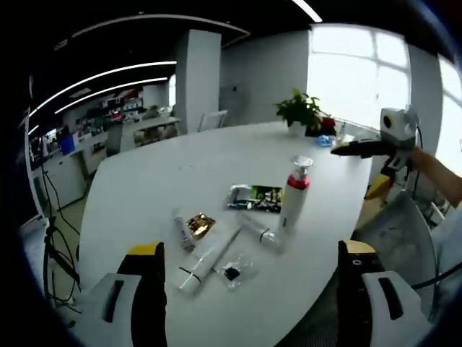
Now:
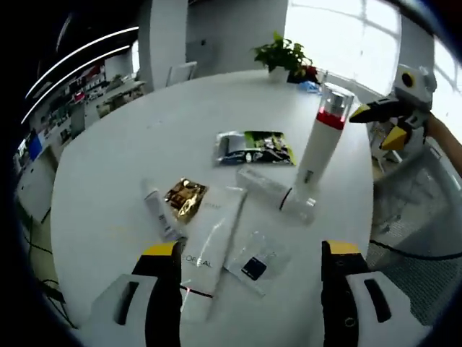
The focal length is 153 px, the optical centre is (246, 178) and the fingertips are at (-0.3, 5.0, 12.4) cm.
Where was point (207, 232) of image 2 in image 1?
[209, 246]
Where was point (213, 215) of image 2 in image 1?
[214, 237]
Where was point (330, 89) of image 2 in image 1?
[296, 162]
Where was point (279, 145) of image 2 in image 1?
[275, 198]
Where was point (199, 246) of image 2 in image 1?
[202, 252]
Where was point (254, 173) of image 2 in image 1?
[247, 216]
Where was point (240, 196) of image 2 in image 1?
[235, 230]
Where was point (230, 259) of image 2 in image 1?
[218, 265]
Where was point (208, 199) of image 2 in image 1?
[214, 229]
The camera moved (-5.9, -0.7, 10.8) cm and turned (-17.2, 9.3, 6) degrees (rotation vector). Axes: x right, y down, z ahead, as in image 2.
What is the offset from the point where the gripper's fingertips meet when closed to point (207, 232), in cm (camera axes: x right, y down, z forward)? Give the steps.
In image 1: (209, 246)
Lens distortion: too large to triangulate
Estimated depth ≈ 15.9 cm
Right of the camera ≈ -4.3 cm
Down from the camera ≈ 6.0 cm
From the fingertips = (right, down, depth) - fingertips = (-4.3, 6.0, 15.9) - (-0.3, 5.0, 12.4) = (-4.0, 1.0, 3.5) cm
Is that point where the fingertips would close? no
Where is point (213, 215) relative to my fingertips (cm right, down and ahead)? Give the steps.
In image 1: (214, 237)
Lens distortion: too large to triangulate
Estimated depth ≈ 17.9 cm
Right of the camera ≈ -4.0 cm
Down from the camera ≈ 4.5 cm
From the fingertips = (right, down, depth) - fingertips = (-4.0, 4.5, 17.9) - (-0.3, 5.0, 12.4) = (-3.7, -0.5, 5.5) cm
Is that point where the fingertips would close? no
